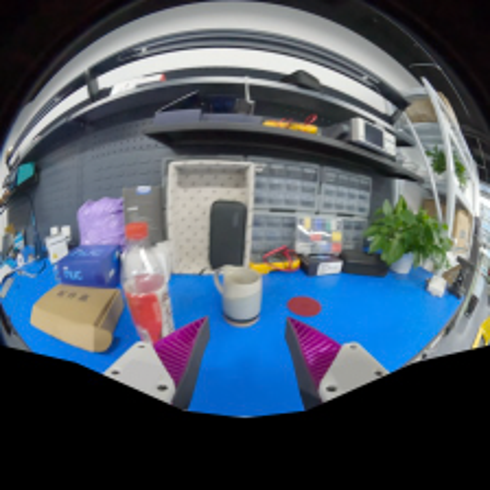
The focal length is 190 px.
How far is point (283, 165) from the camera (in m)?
0.617
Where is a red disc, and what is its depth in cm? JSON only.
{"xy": [302, 309], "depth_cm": 43.8}
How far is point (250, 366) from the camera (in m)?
0.276
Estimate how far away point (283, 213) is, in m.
0.674
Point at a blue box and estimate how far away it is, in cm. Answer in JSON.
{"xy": [90, 265], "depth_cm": 37.7}
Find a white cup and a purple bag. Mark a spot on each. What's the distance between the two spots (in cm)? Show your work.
White cup: at (241, 294), depth ≈ 35.4 cm
Purple bag: at (101, 219), depth ≈ 50.9 cm
Gap across the image ≈ 51.6 cm
Depth gap = 50.9 - 35.4 = 15.5 cm
Total distance = √(gap across the image² + depth gap²) = √(51.6² + 15.5²) = 53.9 cm
